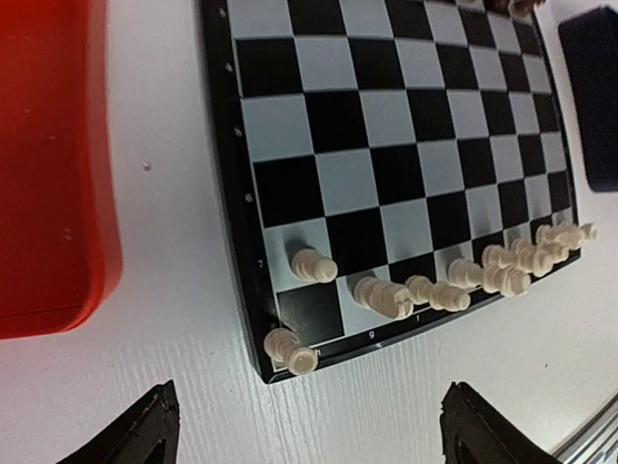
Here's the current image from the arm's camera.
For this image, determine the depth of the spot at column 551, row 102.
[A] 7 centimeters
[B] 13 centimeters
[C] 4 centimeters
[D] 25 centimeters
[D] 25 centimeters
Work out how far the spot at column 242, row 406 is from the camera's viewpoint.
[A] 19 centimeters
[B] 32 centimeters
[A] 19 centimeters
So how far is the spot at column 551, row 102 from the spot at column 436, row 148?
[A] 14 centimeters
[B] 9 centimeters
[A] 14 centimeters
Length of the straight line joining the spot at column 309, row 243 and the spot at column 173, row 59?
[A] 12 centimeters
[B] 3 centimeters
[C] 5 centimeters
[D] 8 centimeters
[A] 12 centimeters
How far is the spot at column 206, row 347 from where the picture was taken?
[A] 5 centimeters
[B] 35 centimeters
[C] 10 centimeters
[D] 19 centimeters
[D] 19 centimeters
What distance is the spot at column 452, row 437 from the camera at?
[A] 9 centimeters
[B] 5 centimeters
[A] 9 centimeters
